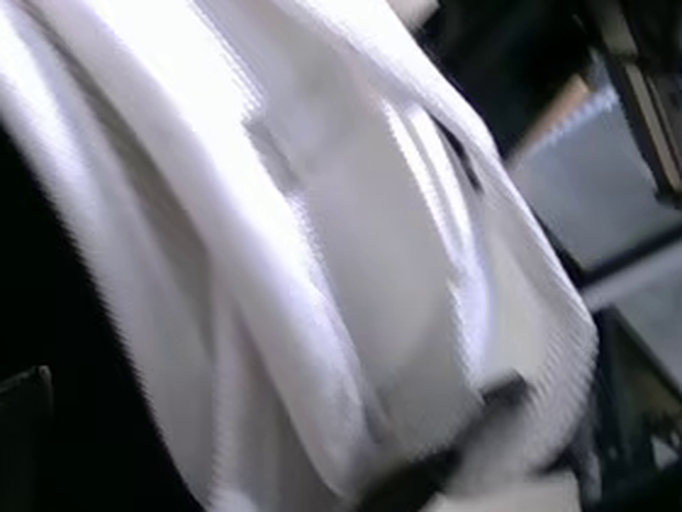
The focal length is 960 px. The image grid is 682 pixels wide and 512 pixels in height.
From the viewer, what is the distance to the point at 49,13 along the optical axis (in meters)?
0.094

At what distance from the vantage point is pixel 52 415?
0.092 metres

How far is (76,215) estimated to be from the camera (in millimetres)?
88

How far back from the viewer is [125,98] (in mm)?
91

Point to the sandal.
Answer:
(244, 230)

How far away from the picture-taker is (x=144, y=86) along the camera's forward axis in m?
0.091

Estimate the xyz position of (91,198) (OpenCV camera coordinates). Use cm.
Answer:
(-2.3, -0.5, 8.8)

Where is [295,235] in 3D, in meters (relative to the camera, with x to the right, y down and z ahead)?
(-0.004, -0.002, 0.092)

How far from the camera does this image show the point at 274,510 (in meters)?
0.091

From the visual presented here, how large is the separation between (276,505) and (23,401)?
2.6 centimetres

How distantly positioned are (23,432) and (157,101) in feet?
0.109

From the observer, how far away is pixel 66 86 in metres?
0.091

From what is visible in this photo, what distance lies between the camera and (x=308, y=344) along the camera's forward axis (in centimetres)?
8.9
